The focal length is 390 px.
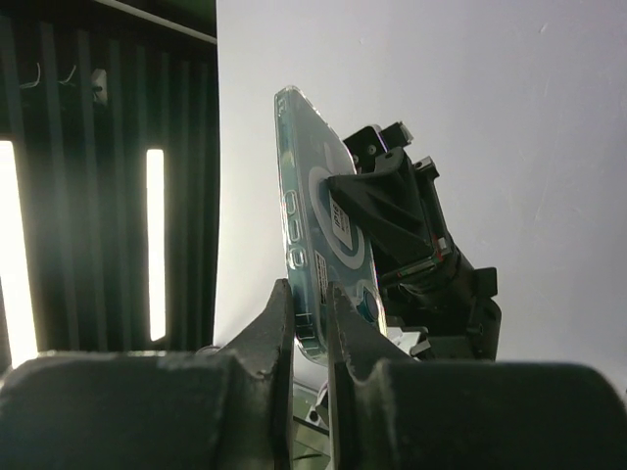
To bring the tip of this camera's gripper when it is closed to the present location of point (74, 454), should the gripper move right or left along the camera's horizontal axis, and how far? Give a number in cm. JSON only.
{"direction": "left", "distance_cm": 1.7}

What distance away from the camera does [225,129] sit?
917mm

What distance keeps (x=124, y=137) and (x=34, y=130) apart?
545 millimetres

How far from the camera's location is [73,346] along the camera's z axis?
2.682 m

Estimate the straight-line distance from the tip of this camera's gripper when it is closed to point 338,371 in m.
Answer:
0.073

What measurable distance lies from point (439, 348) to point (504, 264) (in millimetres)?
452

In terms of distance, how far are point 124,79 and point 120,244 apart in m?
1.192

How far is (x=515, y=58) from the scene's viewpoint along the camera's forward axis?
625 millimetres

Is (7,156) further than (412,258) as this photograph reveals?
Yes

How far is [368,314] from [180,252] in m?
3.188

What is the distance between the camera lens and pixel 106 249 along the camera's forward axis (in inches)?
108.96

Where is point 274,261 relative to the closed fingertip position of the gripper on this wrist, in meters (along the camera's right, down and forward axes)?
(-0.103, 0.036, 0.793)

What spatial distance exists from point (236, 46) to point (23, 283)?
2282 millimetres

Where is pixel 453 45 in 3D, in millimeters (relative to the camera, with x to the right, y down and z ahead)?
(236, -337, 661)

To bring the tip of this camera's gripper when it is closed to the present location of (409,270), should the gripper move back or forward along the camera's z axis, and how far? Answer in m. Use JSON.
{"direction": "forward", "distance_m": 0.102}

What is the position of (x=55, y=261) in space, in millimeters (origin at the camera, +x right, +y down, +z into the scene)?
(-1751, 152, 2536)

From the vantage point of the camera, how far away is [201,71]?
10.219 feet

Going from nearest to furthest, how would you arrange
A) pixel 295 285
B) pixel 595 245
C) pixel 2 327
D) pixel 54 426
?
1. pixel 54 426
2. pixel 295 285
3. pixel 595 245
4. pixel 2 327

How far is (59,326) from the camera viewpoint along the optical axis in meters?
2.599

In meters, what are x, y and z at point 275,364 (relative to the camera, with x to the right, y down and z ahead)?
(-0.008, 0.024, 0.073)

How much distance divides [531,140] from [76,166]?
2.807m

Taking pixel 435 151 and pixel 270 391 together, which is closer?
pixel 270 391

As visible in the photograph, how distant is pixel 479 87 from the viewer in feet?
2.163

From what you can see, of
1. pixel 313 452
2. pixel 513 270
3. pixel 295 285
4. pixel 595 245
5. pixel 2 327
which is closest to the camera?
pixel 295 285

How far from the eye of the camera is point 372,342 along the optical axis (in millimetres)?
88

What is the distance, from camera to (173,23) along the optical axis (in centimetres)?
283.7
